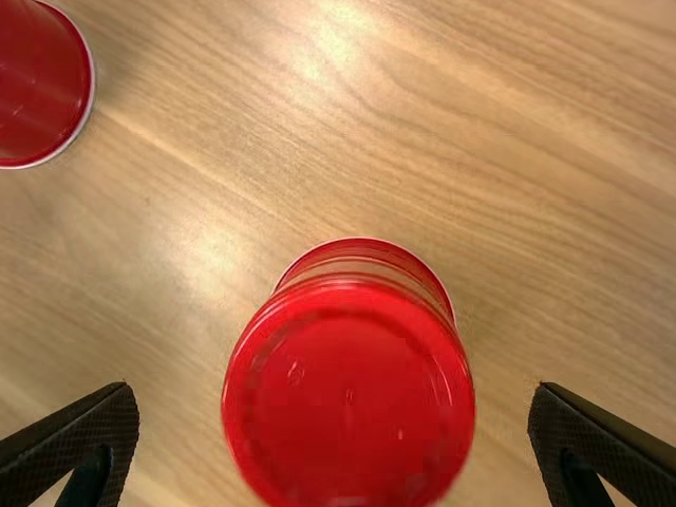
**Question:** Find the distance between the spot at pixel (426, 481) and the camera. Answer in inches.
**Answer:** 3.8 inches

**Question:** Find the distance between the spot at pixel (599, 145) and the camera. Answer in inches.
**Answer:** 7.8 inches

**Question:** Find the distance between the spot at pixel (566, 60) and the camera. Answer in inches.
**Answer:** 7.9 inches

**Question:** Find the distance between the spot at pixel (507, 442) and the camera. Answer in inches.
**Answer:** 8.0 inches

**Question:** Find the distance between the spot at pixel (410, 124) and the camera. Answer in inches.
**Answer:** 8.2 inches

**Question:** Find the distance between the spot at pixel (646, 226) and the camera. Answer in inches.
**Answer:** 7.7 inches

